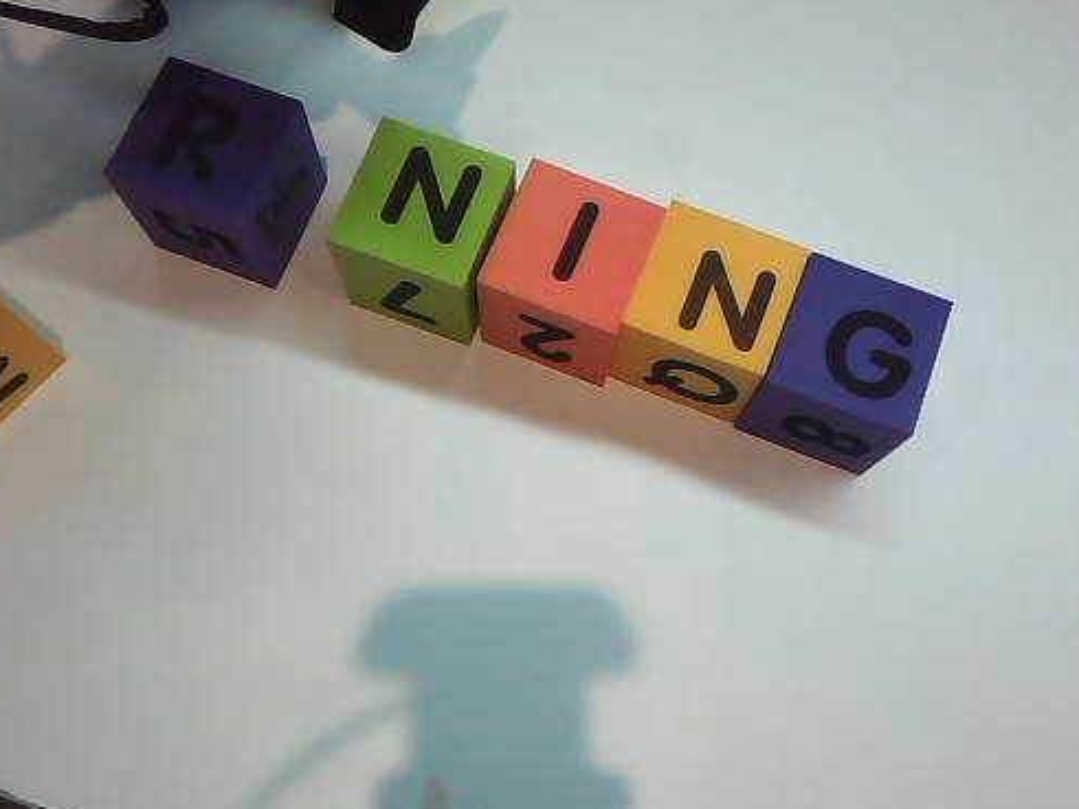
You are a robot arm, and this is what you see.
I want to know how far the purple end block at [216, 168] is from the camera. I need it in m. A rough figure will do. Estimated at 0.34 m.
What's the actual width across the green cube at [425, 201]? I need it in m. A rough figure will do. roughly 0.05 m
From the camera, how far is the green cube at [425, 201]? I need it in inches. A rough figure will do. Around 13 in.
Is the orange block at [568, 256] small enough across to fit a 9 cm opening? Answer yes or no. yes
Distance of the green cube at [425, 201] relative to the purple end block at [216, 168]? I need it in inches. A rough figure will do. It comes to 3 in.
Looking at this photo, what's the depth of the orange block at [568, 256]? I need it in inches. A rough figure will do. Roughly 13 in.
